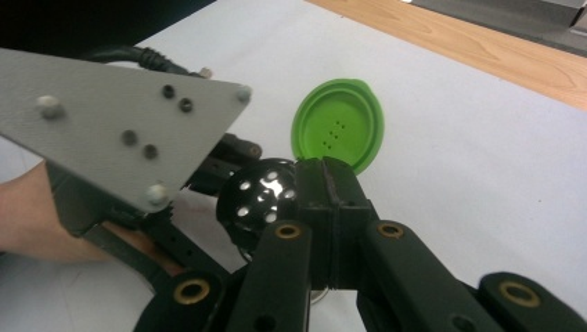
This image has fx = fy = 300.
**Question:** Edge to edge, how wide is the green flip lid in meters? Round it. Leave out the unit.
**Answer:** 0.03

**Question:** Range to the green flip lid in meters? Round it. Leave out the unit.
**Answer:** 0.11

